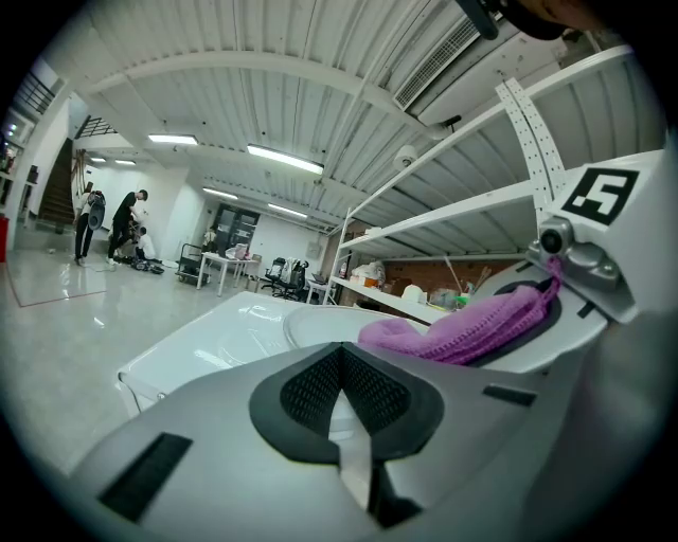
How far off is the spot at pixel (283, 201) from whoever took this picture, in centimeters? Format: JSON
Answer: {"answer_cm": 460}
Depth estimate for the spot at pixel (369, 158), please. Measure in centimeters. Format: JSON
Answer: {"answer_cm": 223}
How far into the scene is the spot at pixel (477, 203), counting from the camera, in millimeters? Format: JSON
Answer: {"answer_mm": 431}
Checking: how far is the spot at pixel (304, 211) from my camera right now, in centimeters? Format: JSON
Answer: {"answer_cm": 480}
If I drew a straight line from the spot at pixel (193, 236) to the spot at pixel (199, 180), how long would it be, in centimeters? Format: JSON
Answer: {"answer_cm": 183}
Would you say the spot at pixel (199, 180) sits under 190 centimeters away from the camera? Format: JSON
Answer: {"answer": false}
